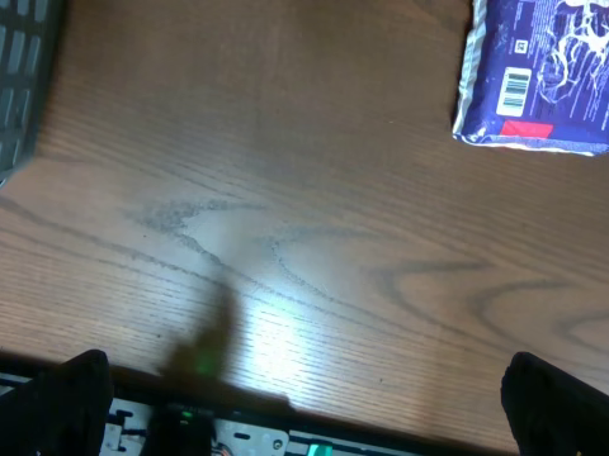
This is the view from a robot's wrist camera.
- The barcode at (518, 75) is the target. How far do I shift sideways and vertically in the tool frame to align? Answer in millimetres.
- Move 153 millimetres right and 43 millimetres up.
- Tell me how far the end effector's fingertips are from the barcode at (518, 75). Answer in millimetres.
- 287 millimetres, roughly.
